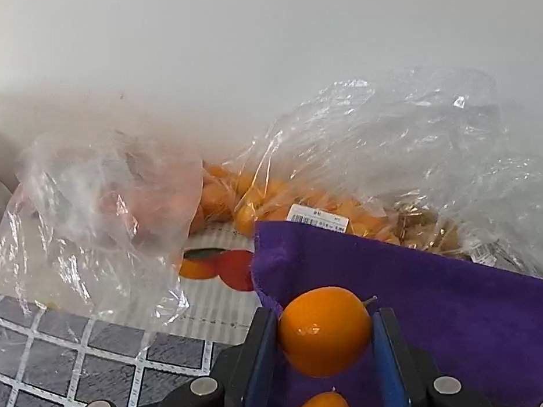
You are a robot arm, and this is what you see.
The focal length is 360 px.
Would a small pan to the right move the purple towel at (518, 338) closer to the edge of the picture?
No
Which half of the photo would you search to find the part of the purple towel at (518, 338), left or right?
Right
